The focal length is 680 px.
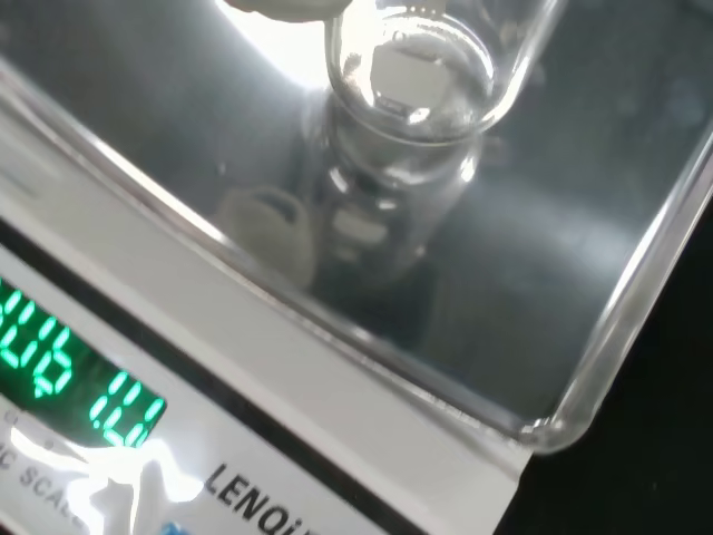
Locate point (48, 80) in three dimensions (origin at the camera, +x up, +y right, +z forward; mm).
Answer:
(46, -77, 170)

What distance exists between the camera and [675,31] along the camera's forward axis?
19.9 cm

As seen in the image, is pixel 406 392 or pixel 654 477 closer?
pixel 406 392

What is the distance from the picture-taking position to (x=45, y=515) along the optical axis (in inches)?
6.99

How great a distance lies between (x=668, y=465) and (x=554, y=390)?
0.348 ft

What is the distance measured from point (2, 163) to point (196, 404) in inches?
3.08

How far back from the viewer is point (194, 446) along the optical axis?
171mm

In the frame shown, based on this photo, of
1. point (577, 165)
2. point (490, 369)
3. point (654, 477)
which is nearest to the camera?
point (490, 369)

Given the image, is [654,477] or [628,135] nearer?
[628,135]

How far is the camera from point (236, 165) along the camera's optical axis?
0.561ft

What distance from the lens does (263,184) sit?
0.559 feet

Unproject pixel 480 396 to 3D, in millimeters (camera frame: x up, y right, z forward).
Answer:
(-29, 28, 155)

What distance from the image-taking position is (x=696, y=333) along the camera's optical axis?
0.250m

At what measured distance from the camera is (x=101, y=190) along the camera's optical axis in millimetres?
174

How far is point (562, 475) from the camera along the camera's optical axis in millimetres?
230

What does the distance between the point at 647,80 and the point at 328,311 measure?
0.113m

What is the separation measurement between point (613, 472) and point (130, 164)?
0.598 feet
